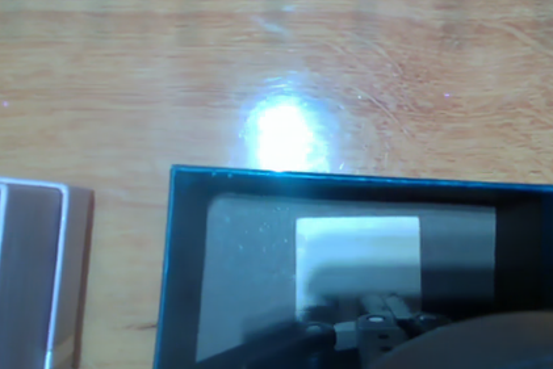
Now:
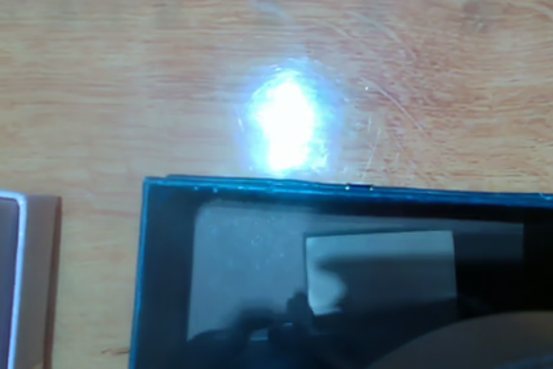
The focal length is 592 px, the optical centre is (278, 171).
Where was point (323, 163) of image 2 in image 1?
[322, 161]
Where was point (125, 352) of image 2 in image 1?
[149, 327]
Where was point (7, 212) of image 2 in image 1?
[52, 198]
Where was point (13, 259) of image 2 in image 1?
[56, 239]
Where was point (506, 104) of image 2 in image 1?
[479, 110]
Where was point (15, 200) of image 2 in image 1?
[58, 189]
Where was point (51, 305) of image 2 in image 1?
[84, 285]
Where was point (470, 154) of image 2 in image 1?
[449, 153]
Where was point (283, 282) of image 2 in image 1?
[285, 264]
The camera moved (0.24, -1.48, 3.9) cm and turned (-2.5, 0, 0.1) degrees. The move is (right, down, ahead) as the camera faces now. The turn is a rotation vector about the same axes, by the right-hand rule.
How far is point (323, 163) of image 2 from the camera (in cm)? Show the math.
In image 1: (322, 161)
Lens distortion: small
Without the rotation = (322, 161) rotated by (2.5, 0, -0.1) degrees = (322, 135)
Disparity in y = 135 - 163 = -28 px
Pixels from centre = 135 - 171 = -36 px
Depth = (focal length * move down - pixels from centre * move ahead) / disparity = (592 * (-1.48) - (-36) * 3.9) / (-28) = (-876.16 - (-140.4)) / (-28) = -735.76 / (-28) = 26.3 cm
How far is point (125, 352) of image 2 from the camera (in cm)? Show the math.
In image 1: (149, 327)
Lens distortion: small
Without the rotation = (149, 327) rotated by (2.5, 0, -0.1) degrees = (151, 300)
Disparity in y = 300 - 352 = -52 px
Pixels from centre = 300 - 171 = 129 px
Depth = (focal length * move down - pixels from centre * move ahead) / disparity = (592 * (-1.48) - 129 * 3.9) / (-52) = (-876.16 - 503.1) / (-52) = -1379.26 / (-52) = 26.5 cm
